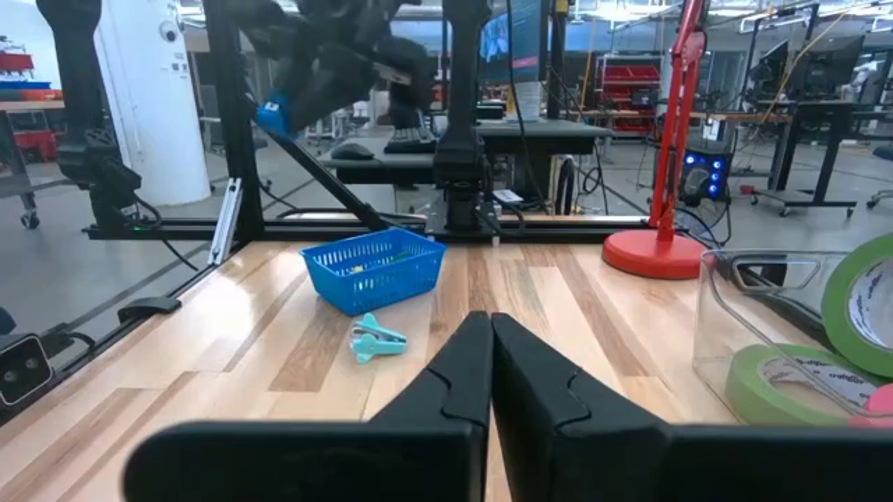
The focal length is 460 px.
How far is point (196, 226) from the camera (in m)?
0.782
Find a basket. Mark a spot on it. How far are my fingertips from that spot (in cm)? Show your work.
Where the fingertips would meet: pixel (494, 332), depth ≈ 10.9 cm
Basket: pixel (373, 269), depth ≈ 49.9 cm
Ahead = object depth - fingertip depth = 49.9 - 10.9 = 39.0 cm
Right of the fingertips ≈ -9.5 cm
Down from the fingertips ≈ -0.2 cm
Straight-line distance = √(ahead² + right² + down²) = √(39.0² + (-9.5)² + (-0.2)²) = 40.1 cm
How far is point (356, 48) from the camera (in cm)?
38.0
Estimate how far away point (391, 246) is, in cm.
63.5
